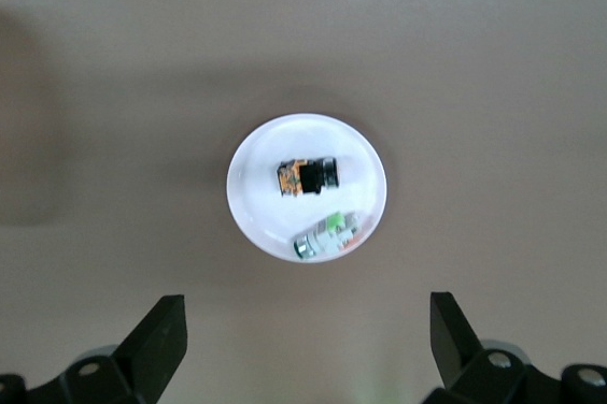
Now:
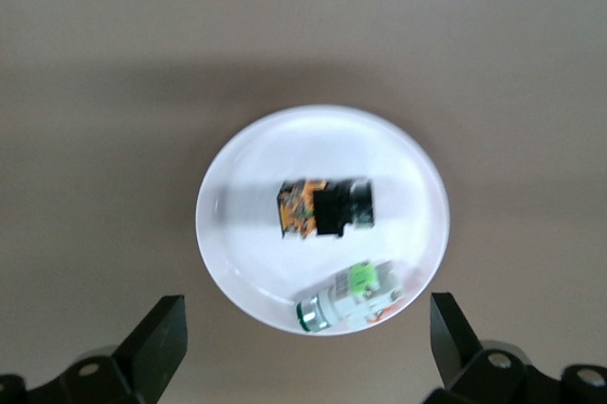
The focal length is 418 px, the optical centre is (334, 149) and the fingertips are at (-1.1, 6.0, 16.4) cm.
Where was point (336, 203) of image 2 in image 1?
[314, 173]
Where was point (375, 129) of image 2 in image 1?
[337, 126]
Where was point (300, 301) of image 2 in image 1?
[296, 240]
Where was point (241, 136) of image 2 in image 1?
[254, 133]
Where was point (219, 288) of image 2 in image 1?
[242, 233]
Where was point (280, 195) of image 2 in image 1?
[279, 169]
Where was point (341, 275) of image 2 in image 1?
[322, 222]
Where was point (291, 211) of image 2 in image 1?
[286, 179]
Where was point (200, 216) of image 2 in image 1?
[229, 184]
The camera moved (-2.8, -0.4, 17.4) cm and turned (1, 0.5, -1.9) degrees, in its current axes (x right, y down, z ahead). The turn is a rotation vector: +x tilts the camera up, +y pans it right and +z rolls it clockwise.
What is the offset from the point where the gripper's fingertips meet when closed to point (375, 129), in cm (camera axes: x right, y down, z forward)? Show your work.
Same point in image 1: (337, 126)
Lens distortion: small
Corrected for the turn = (337, 126) rotated by (-1, -0.5, 1.9) degrees = (334, 133)
Parallax in x = 334 - 375 = -41 px
Pixels from centre = 334 - 334 = 0 px
Depth = (focal length * move right - pixels from centre * move ahead) / parallax = (418 * (-2.8) - 0 * 17.4) / (-41) = (-1170.4 - 0) / (-41) = -1170.4 / (-41) = 28.5 cm
Right of the camera = (x - centre x) * depth / focal length = (375 - 334) * 28.5 / 418 = 2.8 cm
Down from the camera = (y - centre y) * depth / focal length = (129 - 149) * 28.5 / 418 = -1.4 cm
Offset = (right, down, depth) - fingertips = (2.8, -1.4, 28.5) - (-1.1, 6.0, 16.4) = (3.9, -7.4, 12.1) cm
Between the fingers? no
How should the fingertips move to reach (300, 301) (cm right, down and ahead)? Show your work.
Same point in image 1: (296, 240)
Lens distortion: small
Corrected for the turn = (296, 240) rotated by (-1, -0.5, 1.9) degrees = (289, 246)
Parallax in y = 246 - 301 = -55 px
Pixels from centre = 246 - 149 = 97 px
Depth = (focal length * move down - pixels from centre * move ahead) / parallax = (418 * (-0.4) - 97 * 17.4) / (-55) = (-167.2 - 1687.8) / (-55) = -1855 / (-55) = 33.7 cm
Right of the camera = (x - centre x) * depth / focal length = (300 - 334) * 33.7 / 418 = -2.7 cm
Down from the camera = (y - centre y) * depth / focal length = (301 - 149) * 33.7 / 418 = 12.3 cm
Offset = (right, down, depth) - fingertips = (-2.7, 12.3, 33.7) - (-1.1, 6.0, 16.4) = (-1.6, 6.3, 17.3) cm
Between the fingers? no
